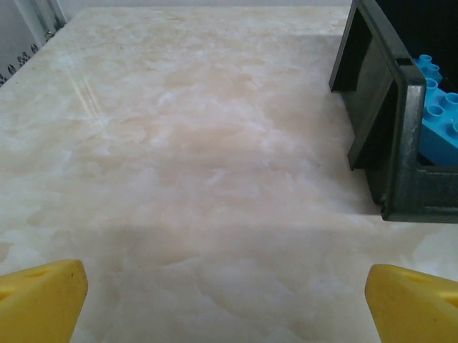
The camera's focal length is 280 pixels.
<question>What's the sideways correction so the jaws line up with the black bin near [398, 143]?
[A] 81 mm to the left
[B] 81 mm to the right</question>
<answer>B</answer>
<question>What is the separation between the fingertips and the blue bricks near [439, 121]?
[A] 24 mm
[B] 152 mm
[C] 82 mm
[D] 44 mm</question>
<answer>B</answer>
<question>Tell me the along-axis distance from the gripper's tips to the black bin near [398, 143].
[A] 56 mm
[B] 36 mm</question>
<answer>A</answer>
